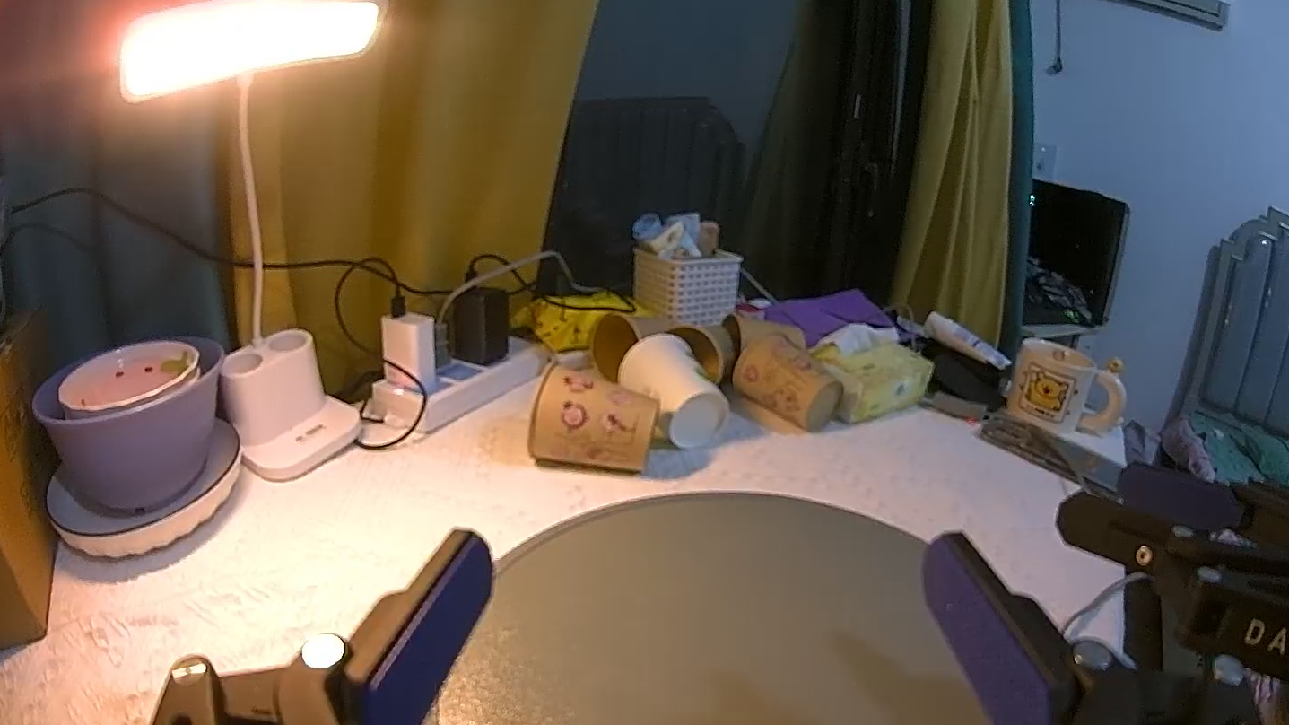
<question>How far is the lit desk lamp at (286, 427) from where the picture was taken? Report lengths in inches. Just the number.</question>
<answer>13.1</answer>
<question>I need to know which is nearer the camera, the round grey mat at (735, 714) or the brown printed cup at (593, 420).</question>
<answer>round grey mat</answer>
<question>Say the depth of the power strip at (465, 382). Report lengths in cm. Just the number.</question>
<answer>44.4</answer>
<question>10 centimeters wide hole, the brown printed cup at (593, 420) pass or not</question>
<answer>yes</answer>
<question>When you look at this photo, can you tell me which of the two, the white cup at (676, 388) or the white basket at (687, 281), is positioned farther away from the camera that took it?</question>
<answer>white basket</answer>
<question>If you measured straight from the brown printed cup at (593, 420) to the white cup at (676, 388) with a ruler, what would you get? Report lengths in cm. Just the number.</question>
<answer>8.1</answer>
